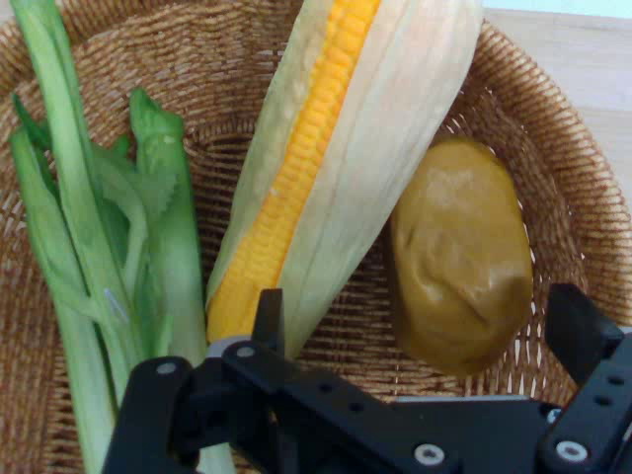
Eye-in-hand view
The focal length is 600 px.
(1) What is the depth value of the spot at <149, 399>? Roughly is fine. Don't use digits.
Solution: Twelve centimetres.
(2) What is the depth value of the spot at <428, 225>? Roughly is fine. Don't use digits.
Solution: Twenty centimetres.
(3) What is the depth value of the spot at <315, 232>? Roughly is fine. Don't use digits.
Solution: Eighteen centimetres.
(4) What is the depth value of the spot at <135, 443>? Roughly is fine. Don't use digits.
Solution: Ten centimetres.
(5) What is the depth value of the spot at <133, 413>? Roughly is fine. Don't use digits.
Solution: Eleven centimetres.
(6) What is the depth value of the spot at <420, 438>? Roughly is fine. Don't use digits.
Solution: Ten centimetres.
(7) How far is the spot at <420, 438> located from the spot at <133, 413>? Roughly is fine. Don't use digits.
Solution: Five centimetres.
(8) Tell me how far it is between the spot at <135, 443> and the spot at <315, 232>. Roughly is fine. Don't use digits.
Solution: Nine centimetres.
